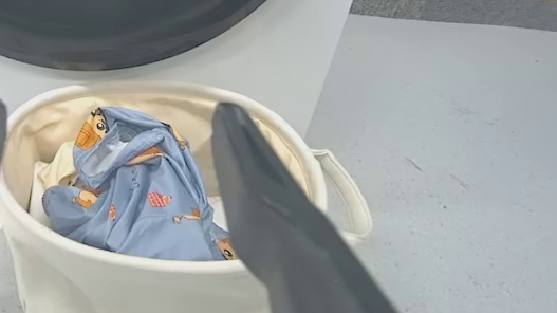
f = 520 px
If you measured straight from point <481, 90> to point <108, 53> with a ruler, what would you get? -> It comes to 33.7 inches.
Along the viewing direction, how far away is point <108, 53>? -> Depth: 20.6 inches.
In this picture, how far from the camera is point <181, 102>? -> 23.9 inches.
